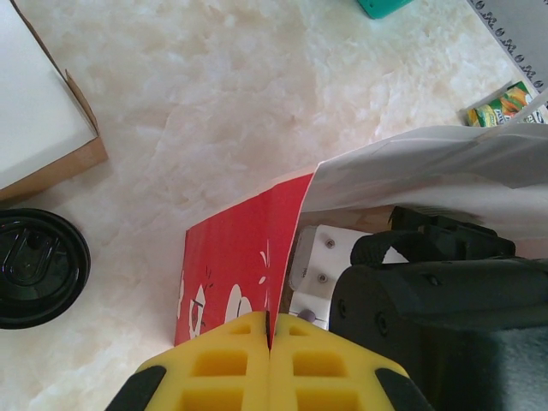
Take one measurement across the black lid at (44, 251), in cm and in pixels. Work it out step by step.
Actual size ≈ 8.4 cm
Edge pixels: (44, 211), (44, 322)
Apparent size = 322 - 211 = 111 px
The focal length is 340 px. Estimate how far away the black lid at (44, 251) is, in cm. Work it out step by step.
Depth = focal length × actual size / apparent size = 340 × 8.4 / 111 = 25.7 cm
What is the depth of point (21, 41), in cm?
26.3
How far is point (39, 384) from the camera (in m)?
0.27
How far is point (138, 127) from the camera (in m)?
0.32
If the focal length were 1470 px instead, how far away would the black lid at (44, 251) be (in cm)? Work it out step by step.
Depth = focal length × actual size / apparent size = 1470 × 8.4 / 111 = 111.2 cm
